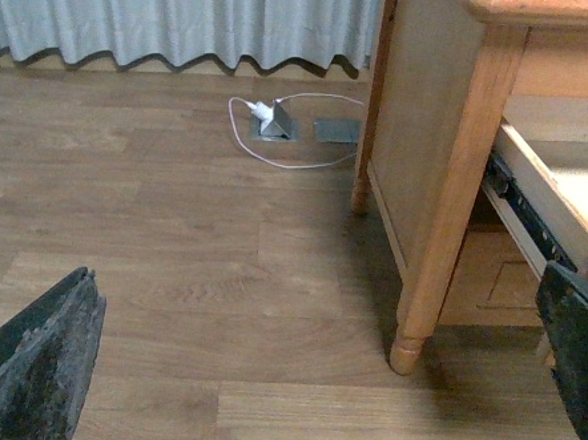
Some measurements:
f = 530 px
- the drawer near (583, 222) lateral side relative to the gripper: Right.
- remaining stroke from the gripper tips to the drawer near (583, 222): 9.0 inches.
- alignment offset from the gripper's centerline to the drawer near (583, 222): Right: 8.6 inches, down: 5.5 inches.
